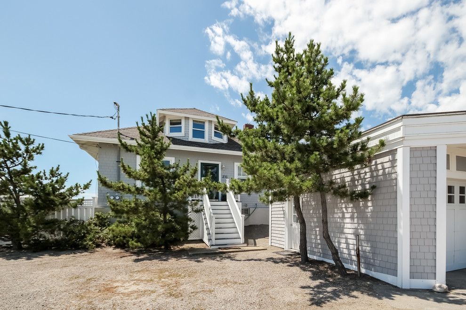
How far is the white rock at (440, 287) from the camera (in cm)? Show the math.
Endpoints: (432, 288), (448, 290)
Physical size ≈ 31.9 cm
Size in pixels = √((448 − 432)² + (290 − 288)²) = 16 px
Focal length ≈ 250 px
Distance = focal length × physical size ÷ size in pixels = 250 × 31.9 ÷ 16 = 498.4 cm
